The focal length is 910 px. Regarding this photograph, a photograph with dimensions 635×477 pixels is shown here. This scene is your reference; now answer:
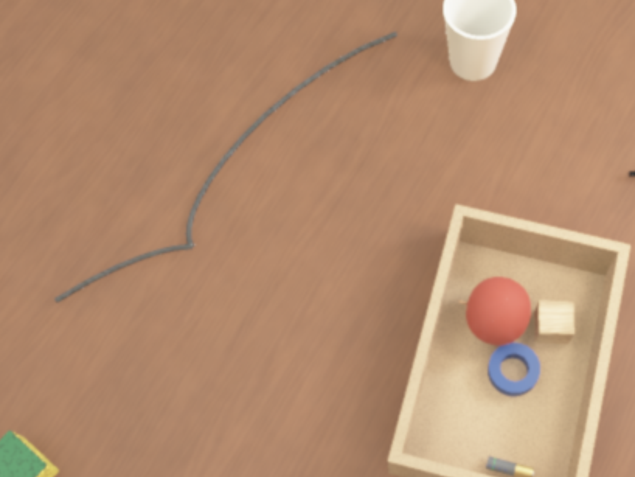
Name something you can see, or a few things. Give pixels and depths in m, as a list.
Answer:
- battery (510,468): 0.960 m
- cup (477,17): 1.165 m

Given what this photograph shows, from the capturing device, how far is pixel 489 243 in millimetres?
1068

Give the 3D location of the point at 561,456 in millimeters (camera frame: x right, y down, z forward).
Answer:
(267, 238, 974)

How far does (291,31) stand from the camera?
1.236 metres

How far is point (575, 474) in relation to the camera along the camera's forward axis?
0.907m

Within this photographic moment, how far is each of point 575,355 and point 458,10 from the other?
452 millimetres

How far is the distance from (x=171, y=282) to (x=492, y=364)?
1.283 feet

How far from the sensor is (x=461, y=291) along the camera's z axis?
106.3 cm

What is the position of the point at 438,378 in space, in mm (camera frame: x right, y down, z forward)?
(138, 159, 1022)

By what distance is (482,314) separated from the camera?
3.211 ft

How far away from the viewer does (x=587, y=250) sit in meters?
1.011

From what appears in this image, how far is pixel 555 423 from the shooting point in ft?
3.247

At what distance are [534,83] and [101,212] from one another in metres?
0.570

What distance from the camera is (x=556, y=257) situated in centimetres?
104.9
